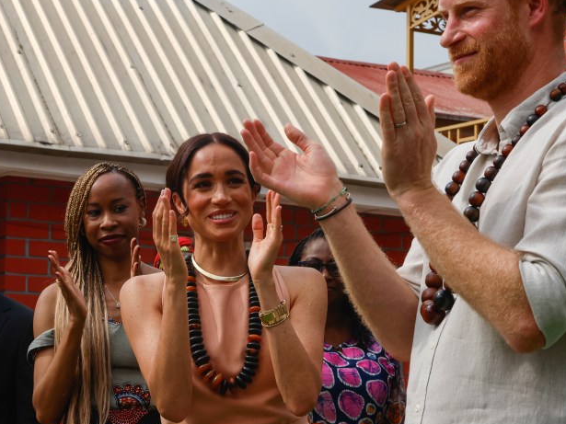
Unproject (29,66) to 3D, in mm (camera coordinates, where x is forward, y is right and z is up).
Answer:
(7112, -1681, 966)

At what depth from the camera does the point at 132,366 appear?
432cm

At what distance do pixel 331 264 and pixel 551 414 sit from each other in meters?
2.96

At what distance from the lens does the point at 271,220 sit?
3.50 metres

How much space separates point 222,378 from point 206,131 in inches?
154

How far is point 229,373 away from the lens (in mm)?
3589

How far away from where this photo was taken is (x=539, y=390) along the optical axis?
2.09 metres

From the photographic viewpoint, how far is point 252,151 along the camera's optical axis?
2793 mm

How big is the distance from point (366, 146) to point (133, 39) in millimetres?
1914

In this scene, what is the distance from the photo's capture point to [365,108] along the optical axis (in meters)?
8.42

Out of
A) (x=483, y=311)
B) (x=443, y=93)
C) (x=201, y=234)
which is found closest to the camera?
(x=483, y=311)

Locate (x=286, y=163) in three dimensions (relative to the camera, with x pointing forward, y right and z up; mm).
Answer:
(2734, 9, 125)

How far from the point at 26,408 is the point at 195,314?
1.35 metres

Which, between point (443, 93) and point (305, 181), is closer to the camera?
point (305, 181)

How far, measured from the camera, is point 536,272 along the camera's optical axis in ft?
6.59

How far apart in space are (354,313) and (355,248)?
2.45 m

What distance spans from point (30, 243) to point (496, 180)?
4.67 meters

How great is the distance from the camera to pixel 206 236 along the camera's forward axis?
3.84m

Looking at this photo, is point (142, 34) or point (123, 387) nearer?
point (123, 387)

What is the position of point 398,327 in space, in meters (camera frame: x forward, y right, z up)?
(2.51, 0.27, -0.27)

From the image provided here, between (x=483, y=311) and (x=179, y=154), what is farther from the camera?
(x=179, y=154)

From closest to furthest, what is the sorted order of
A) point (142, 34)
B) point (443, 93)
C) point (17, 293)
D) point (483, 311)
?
point (483, 311), point (17, 293), point (142, 34), point (443, 93)

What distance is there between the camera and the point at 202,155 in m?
3.91
